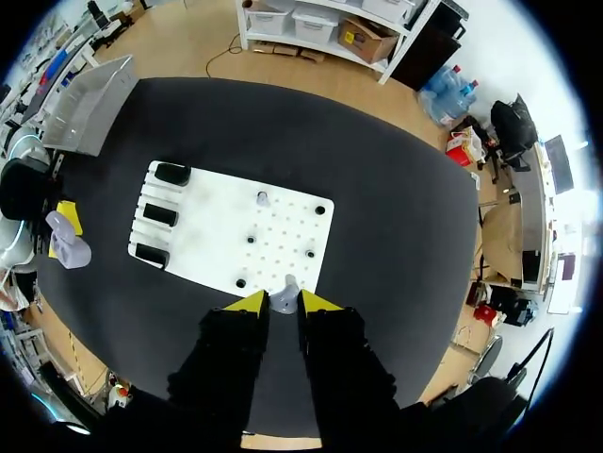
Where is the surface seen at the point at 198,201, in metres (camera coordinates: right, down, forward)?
(-0.129, -0.026, 0.260)

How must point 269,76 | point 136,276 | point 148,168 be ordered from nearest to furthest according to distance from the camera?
point 136,276
point 148,168
point 269,76

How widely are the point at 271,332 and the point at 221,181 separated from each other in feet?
0.743

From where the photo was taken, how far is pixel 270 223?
264mm

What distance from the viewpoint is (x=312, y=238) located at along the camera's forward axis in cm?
26.6

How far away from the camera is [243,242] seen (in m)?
0.259

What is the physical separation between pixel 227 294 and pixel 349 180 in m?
0.241

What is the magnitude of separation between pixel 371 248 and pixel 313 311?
223 millimetres

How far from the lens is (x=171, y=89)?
283 mm

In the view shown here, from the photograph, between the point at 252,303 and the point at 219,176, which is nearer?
the point at 252,303

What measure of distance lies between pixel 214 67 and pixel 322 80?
831mm

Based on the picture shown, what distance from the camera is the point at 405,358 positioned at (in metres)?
0.261

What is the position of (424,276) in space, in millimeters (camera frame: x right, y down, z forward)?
(234, 97, 279)

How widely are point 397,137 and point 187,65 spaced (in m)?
1.728

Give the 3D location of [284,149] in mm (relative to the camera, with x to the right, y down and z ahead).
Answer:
(-9, -104, 283)

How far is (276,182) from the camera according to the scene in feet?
0.909

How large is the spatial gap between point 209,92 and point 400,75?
1.656 metres

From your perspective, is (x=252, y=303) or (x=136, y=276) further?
(x=136, y=276)

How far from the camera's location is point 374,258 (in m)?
0.275

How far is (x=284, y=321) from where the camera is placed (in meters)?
0.257

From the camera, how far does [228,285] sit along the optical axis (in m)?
0.251

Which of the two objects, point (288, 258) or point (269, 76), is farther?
point (269, 76)

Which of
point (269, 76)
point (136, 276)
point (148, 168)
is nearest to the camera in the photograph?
point (136, 276)
